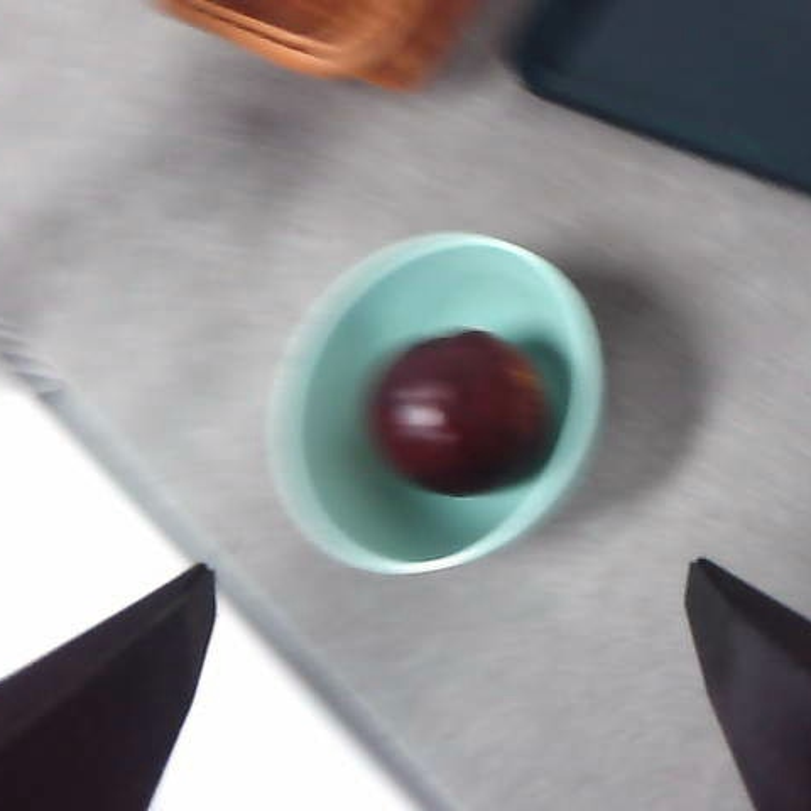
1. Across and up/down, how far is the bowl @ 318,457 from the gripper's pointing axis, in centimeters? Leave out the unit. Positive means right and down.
-4.9, 4.8
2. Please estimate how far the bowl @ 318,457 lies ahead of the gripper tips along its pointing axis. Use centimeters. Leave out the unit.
15.1
